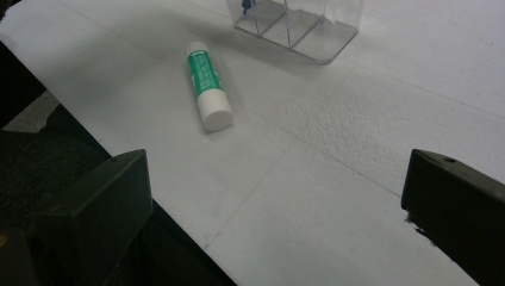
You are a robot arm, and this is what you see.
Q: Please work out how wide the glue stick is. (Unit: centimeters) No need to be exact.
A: 2
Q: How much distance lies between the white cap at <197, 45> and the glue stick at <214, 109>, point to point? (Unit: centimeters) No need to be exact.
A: 9
